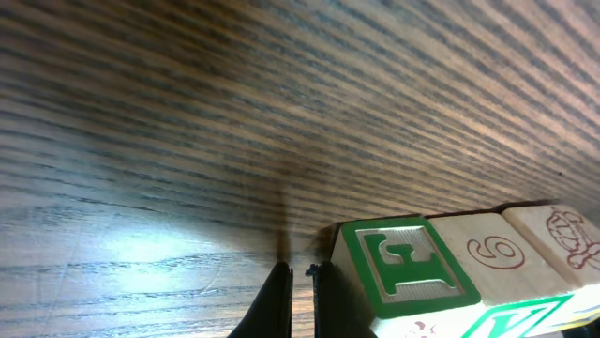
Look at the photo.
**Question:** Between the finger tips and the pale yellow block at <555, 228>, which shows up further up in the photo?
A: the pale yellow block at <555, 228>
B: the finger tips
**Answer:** A

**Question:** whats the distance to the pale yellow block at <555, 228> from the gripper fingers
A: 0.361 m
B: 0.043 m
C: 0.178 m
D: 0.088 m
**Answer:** D

